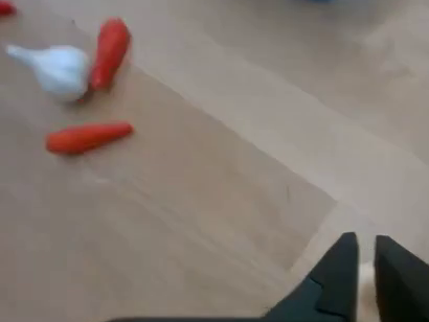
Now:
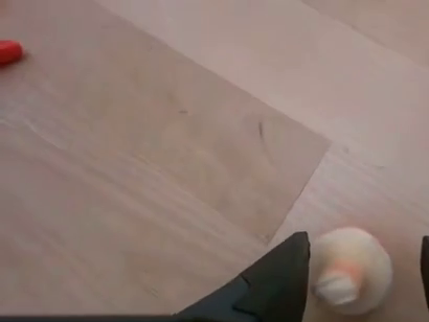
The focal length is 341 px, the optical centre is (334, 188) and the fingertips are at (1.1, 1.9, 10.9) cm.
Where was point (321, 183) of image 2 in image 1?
[327, 230]
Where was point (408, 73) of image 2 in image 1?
[391, 153]
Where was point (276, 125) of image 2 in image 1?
[299, 188]
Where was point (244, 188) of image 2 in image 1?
[274, 231]
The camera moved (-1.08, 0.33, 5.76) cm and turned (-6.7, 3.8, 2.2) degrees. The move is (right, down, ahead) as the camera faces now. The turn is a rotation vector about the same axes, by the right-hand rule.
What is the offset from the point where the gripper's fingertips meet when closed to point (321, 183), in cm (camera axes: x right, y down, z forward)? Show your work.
Same point in image 1: (327, 230)
Lens distortion: small
Corrected for the turn = (327, 230) rotated by (6.7, -3.8, -2.2) degrees = (305, 191)
Disparity in x = 305 − 321 = -16 px
Pixels from centre = 305 − 334 = -29 px
Depth = (focal length × move right − pixels from centre × move ahead) ÷ disparity = (341 × (-1.08) − (-29) × 5.76) ÷ (-16) = (-368.28 − (-167.04)) ÷ (-16) = -201.24 ÷ (-16) = 12.6 cm
Right of the camera = (x − centre x) × depth ÷ focal length = (321 − 334) × 12.6 ÷ 341 = -0.5 cm
Down from the camera = (y − centre y) × depth ÷ focal length = (183 − 188) × 12.6 ÷ 341 = -0.2 cm
Offset = (right, down, depth) − fingertips = (-0.5, -0.2, 12.6) − (1.1, 1.9, 10.9) = (-1.6, -2.1, 1.7) cm
Between the fingers? no
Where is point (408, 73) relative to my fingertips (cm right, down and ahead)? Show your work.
Same point in image 1: (391, 153)
Lens distortion: small
Corrected for the turn = (391, 153) rotated by (6.7, -3.8, -2.2) degrees = (367, 111)
Disparity in x = 367 − 408 = -41 px
Pixels from centre = 367 − 334 = 33 px
Depth = (focal length × move right − pixels from centre × move ahead) ÷ disparity = (341 × (-1.08) − 33 × 5.76) ÷ (-41) = (-368.28 − 190.08) ÷ (-41) = -558.36 ÷ (-41) = 13.6 cm
Right of the camera = (x − centre x) × depth ÷ focal length = (408 − 334) × 13.6 ÷ 341 = 3.0 cm
Down from the camera = (y − centre y) × depth ÷ focal length = (73 − 188) × 13.6 ÷ 341 = -4.6 cm
Offset = (right, down, depth) − fingertips = (3.0, -4.6, 13.6) − (1.1, 1.9, 10.9) = (1.9, -6.5, 2.7) cm
Between the fingers? no
